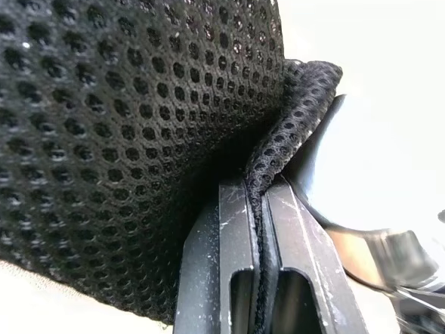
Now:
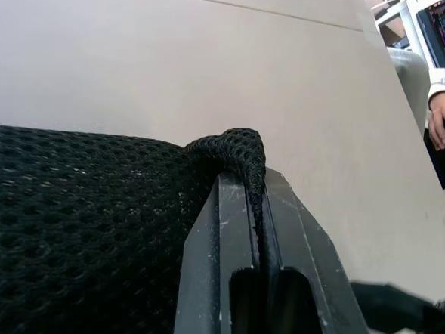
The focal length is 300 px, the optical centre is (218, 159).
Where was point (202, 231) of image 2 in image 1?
on the gripper
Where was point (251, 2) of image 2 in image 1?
out of view
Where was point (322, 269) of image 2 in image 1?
on the gripper
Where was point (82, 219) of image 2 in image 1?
on the gripper
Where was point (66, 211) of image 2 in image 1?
on the gripper
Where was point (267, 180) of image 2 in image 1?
on the gripper
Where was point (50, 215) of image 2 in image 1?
on the gripper
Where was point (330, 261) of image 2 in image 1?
on the gripper
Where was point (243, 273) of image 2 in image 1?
on the gripper
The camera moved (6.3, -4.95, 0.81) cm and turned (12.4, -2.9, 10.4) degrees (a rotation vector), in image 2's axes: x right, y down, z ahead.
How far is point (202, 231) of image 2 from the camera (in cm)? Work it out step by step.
In image 1: it moves with the camera, so can't triangulate
Depth ≈ 6.3 cm
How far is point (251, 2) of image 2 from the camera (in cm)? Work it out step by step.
In image 1: out of view, so can't triangulate
Depth ≈ 24.8 cm
